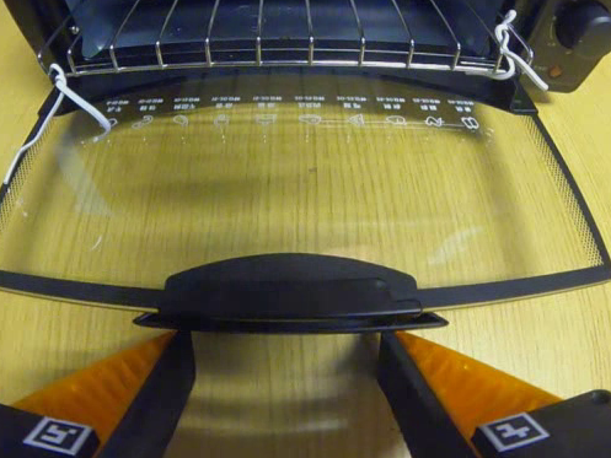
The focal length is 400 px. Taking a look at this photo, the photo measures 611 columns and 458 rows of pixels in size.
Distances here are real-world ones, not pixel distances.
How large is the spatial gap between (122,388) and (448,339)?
0.451 ft

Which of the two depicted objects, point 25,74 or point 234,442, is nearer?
point 234,442

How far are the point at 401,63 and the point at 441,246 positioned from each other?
0.11 m

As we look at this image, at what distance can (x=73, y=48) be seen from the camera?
6.57 inches

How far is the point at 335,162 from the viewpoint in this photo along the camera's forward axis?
0.20 m

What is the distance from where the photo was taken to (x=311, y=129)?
0.664 feet

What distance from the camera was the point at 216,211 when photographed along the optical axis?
0.19 metres

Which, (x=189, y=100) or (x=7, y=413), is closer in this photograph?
(x=7, y=413)

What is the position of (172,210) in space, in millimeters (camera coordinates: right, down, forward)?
(-63, -9, 185)

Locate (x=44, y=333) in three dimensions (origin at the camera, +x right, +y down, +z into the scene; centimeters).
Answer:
(-12.4, 6.3, 16.1)

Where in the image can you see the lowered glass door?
[291,194]

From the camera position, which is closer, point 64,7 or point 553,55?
point 64,7

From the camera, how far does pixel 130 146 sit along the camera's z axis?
0.634 feet

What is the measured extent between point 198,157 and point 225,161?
0.01m

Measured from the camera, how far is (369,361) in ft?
0.54

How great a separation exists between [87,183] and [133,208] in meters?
0.03

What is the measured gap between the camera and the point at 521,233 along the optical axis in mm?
192

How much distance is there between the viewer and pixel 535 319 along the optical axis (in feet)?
0.57
